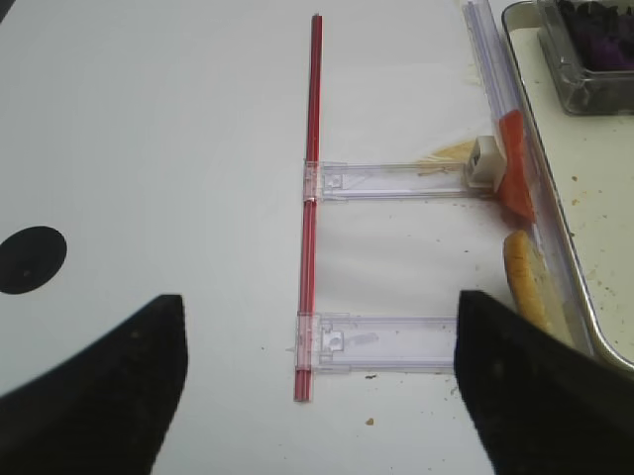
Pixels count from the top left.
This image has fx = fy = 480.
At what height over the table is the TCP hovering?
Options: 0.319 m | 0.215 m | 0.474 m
0.215 m
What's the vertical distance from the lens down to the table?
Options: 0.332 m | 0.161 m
0.332 m
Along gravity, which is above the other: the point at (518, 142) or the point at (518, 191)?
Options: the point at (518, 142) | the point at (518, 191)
the point at (518, 142)
